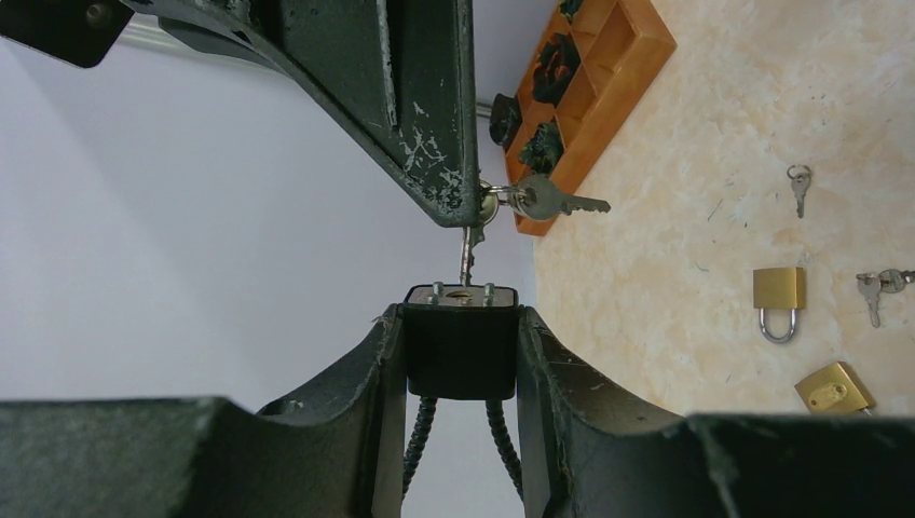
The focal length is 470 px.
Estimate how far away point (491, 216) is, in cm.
13.9
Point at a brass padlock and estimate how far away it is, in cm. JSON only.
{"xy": [779, 283], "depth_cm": 34.9}
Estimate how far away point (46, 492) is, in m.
0.030
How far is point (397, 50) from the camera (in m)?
0.126
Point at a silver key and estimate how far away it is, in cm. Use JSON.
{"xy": [542, 200], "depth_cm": 14.2}
